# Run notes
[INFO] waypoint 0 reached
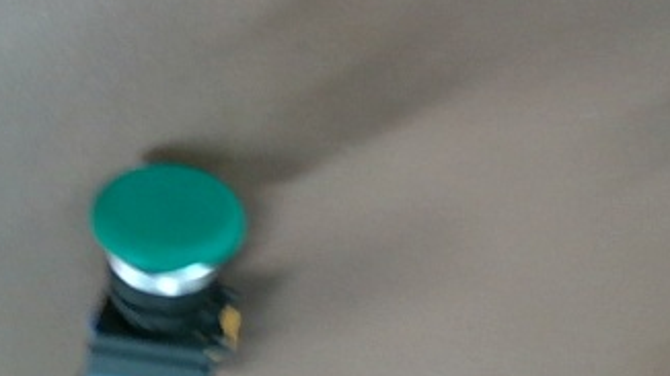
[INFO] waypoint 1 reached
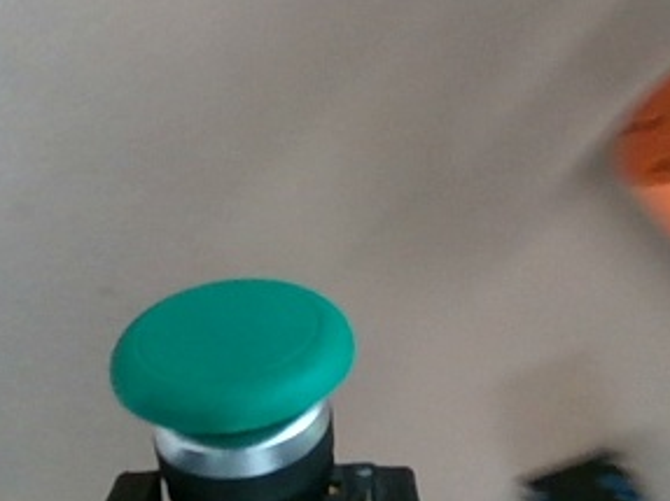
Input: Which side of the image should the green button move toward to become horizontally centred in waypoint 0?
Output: right
